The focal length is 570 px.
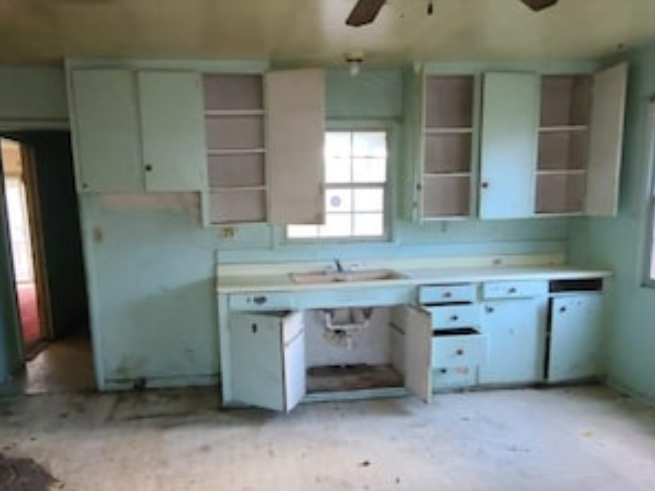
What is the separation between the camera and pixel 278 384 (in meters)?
3.61

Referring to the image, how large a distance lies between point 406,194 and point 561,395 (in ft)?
6.11

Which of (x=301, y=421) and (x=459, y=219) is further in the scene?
(x=459, y=219)

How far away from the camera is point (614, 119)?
13.5ft

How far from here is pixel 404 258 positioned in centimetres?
455

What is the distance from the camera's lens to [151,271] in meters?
4.22

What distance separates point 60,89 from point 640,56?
13.2ft

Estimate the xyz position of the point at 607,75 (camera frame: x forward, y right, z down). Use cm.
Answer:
(419, 197, -116)

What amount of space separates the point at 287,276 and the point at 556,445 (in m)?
2.15

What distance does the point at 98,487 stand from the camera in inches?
109

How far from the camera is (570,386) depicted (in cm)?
425

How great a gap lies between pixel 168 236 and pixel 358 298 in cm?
151

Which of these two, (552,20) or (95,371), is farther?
(95,371)

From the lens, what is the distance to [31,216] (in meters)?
5.77

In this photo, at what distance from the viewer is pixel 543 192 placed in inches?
183

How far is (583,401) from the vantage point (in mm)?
3940

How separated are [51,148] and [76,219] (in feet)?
2.64

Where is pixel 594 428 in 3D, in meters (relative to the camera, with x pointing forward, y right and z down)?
(3.47, 1.65, 1.16)

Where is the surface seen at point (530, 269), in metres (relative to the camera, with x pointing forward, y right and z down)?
(4.48, 1.58, 0.22)

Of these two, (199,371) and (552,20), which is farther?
(199,371)

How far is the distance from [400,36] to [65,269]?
4.63m
